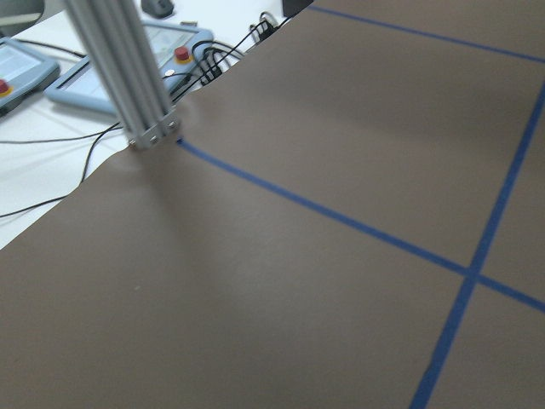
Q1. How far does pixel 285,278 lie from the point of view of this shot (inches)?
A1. 14.1 inches.

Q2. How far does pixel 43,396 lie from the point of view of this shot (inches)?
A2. 12.1 inches.

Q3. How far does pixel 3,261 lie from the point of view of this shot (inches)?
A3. 15.5 inches.

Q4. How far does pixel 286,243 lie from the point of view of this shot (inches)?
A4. 15.1 inches.

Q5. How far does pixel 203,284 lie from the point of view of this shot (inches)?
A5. 14.2 inches.

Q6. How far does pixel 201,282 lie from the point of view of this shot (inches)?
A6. 14.2 inches.

